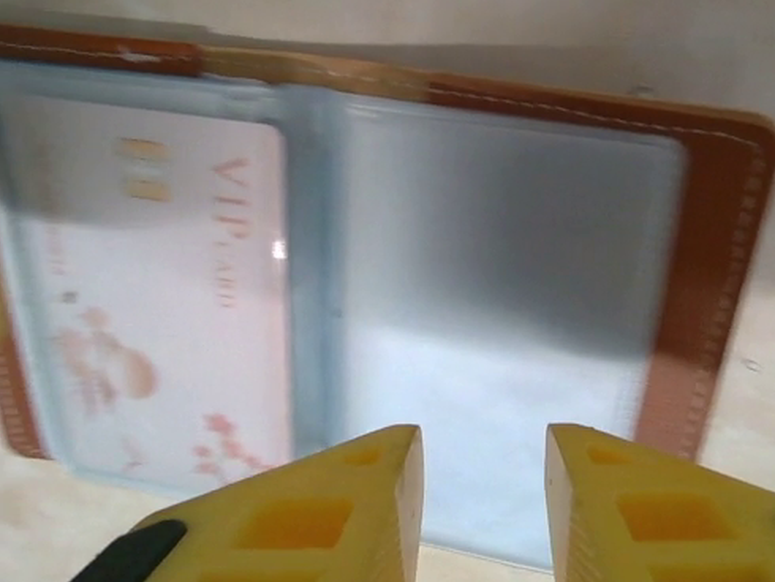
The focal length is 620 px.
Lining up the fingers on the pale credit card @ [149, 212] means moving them 0.063 m to the left and 0.023 m up.
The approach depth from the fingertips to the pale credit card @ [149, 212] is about 0.037 m.
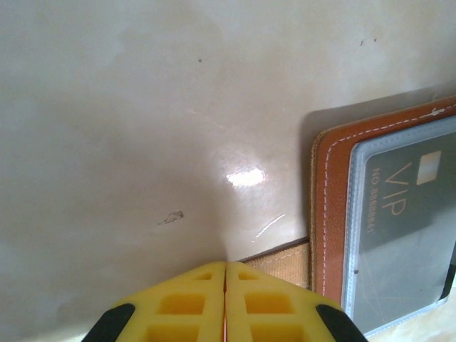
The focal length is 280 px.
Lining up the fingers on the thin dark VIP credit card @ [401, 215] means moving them 0.062 m to the right and 0.016 m up.
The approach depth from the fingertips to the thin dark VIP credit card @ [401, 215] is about 0.013 m.
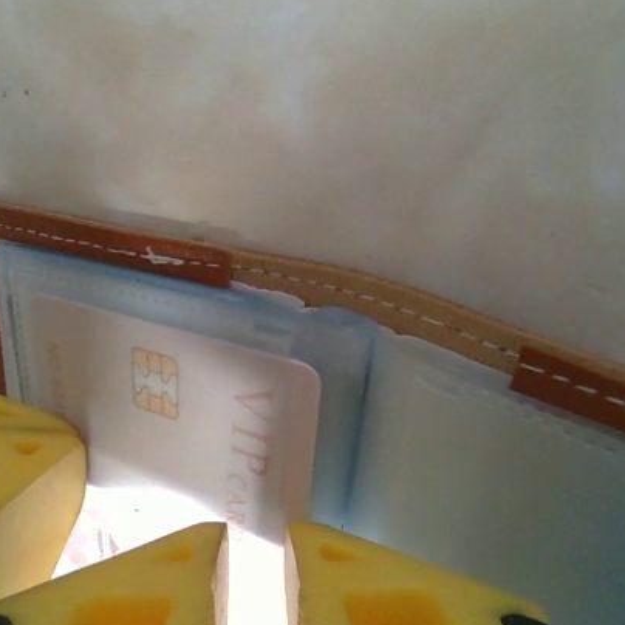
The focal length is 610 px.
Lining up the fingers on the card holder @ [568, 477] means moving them 0.042 m to the right and 0.018 m up.
